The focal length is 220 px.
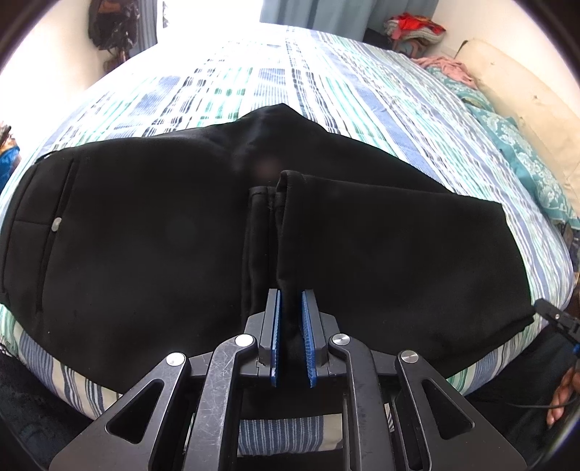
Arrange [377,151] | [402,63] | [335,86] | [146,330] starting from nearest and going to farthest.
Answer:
1. [146,330]
2. [377,151]
3. [335,86]
4. [402,63]

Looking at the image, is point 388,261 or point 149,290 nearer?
point 149,290

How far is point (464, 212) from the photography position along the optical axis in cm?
15.4

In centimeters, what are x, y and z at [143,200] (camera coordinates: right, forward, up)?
(-9.2, 11.9, 2.5)

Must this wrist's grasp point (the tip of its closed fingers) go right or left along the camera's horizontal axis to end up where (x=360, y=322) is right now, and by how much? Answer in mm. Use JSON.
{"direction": "right", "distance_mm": 42}

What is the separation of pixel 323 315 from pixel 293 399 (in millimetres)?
50

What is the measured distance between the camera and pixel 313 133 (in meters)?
0.187

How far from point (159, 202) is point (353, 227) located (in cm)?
12.3

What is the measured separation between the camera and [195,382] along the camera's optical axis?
5.9cm

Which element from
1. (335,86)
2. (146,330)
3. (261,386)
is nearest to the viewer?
(261,386)

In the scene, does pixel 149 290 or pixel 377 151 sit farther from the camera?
pixel 377 151

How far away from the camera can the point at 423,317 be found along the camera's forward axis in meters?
0.124

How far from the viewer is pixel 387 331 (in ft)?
0.389

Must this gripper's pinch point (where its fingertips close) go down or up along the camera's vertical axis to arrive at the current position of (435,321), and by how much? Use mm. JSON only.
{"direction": "down", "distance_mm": 21}

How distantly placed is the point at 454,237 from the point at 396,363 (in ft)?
0.458

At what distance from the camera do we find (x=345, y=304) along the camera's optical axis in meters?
0.123

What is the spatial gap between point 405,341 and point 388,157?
165 millimetres

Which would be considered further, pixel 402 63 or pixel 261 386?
pixel 402 63

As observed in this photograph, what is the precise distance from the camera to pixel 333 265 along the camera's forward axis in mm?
129

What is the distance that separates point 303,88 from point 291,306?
36.5 centimetres

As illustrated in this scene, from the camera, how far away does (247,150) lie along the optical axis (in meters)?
0.161

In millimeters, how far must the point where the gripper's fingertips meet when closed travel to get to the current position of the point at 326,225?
50

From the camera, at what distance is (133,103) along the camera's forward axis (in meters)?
0.251

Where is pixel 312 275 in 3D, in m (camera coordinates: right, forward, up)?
(0.014, 0.124, -0.019)

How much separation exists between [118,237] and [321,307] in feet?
0.420

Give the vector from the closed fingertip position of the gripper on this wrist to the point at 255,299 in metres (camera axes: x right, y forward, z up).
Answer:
(-0.017, -0.018, 0.005)

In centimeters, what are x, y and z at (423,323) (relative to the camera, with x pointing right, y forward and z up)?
(9.0, 12.2, -5.5)
